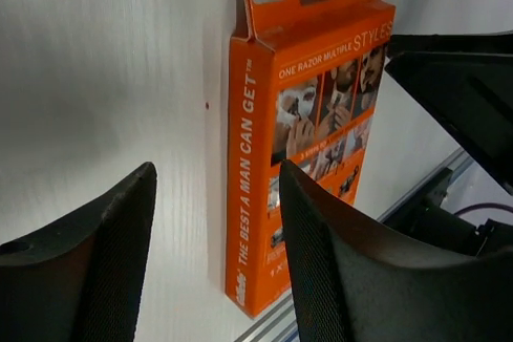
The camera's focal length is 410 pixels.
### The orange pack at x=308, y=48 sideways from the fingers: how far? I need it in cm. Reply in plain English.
The left-right offset of the orange pack at x=308, y=48 with respect to the end effector is 4.0 centimeters right.

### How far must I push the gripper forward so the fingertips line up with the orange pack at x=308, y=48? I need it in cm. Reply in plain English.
Along the tool axis, the orange pack at x=308, y=48 sits beyond the tool tip by 5.3 centimeters.

